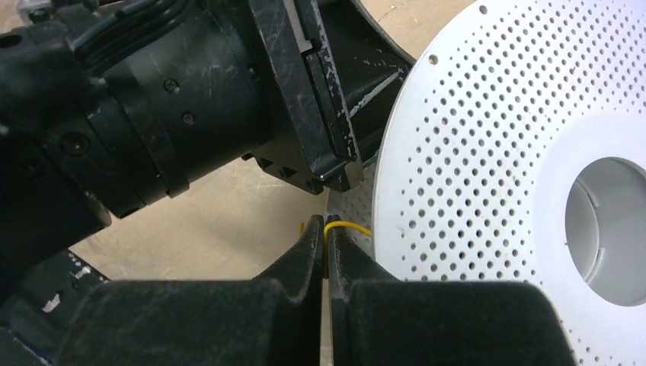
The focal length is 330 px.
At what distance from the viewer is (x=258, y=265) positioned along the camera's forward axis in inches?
8.80

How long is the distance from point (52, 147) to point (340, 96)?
80 mm

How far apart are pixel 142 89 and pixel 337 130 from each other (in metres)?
0.059

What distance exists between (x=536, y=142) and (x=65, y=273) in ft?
0.973

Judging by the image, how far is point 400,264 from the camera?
0.106 metres

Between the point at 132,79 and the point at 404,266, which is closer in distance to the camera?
the point at 132,79

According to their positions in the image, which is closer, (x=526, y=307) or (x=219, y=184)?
(x=526, y=307)

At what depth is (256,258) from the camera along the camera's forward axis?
22.4 cm

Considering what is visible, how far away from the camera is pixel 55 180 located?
7.7cm

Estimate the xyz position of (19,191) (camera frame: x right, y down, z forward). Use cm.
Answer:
(-7.0, 0.1, 7.3)

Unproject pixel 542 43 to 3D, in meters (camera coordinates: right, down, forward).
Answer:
(0.083, -0.057, 0.128)

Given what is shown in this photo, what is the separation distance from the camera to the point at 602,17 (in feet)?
0.449

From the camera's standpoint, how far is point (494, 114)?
119 mm

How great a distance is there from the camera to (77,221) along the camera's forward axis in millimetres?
86

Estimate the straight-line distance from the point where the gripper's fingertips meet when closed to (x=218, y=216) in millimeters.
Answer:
113

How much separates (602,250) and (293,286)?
148 mm

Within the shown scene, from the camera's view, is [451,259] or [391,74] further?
[391,74]

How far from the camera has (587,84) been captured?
0.133 m

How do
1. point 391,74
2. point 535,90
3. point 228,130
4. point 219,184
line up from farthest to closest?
point 219,184, point 391,74, point 535,90, point 228,130

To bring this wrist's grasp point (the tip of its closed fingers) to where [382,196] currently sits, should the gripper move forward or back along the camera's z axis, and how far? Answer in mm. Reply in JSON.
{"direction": "back", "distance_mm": 43}

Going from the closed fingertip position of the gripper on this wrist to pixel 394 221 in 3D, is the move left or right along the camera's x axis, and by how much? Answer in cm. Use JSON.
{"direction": "right", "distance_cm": 2.3}

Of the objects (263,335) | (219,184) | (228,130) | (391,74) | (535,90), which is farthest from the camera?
(219,184)

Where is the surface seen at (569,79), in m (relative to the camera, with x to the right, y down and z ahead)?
(0.095, -0.043, 0.130)

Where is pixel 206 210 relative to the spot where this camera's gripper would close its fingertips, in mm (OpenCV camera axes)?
(-86, 1, 84)

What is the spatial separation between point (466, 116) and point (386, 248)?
5.6cm

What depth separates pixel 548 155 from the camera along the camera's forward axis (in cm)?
12.4

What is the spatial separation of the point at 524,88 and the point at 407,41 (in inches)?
5.47
